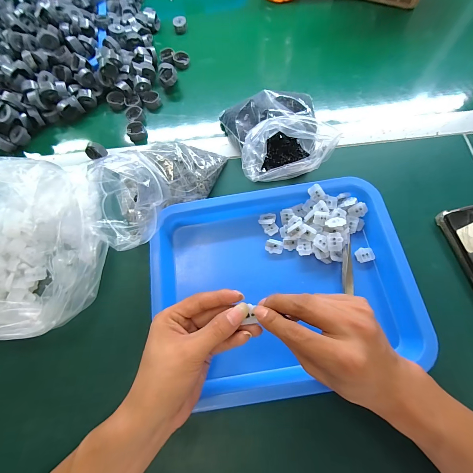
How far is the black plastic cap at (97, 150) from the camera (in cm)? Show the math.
Edges: (84, 151), (107, 151)
Real size ≈ 3.3 cm
Size in pixels = 107 − 84 = 23 px
Focal length ≈ 250 px
Distance from the camera = focal length × real size ÷ size in pixels = 250 × 3.3 ÷ 23 = 35.9 cm
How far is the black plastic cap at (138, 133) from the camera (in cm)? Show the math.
Edges: (137, 121), (137, 145)
Real size ≈ 3.8 cm
Size in pixels = 145 − 121 = 24 px
Distance from the camera = focal length × real size ÷ size in pixels = 250 × 3.8 ÷ 24 = 39.6 cm
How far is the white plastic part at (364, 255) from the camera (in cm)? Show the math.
Edges: (354, 255), (375, 255)
Real size ≈ 2.5 cm
Size in pixels = 375 − 354 = 21 px
Distance from the camera = focal length × real size ÷ size in pixels = 250 × 2.5 ÷ 21 = 29.8 cm
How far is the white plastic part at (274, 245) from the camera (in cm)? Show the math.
Edges: (265, 246), (283, 246)
Real size ≈ 2.3 cm
Size in pixels = 283 − 265 = 18 px
Distance from the camera = focal length × real size ÷ size in pixels = 250 × 2.3 ÷ 18 = 31.9 cm
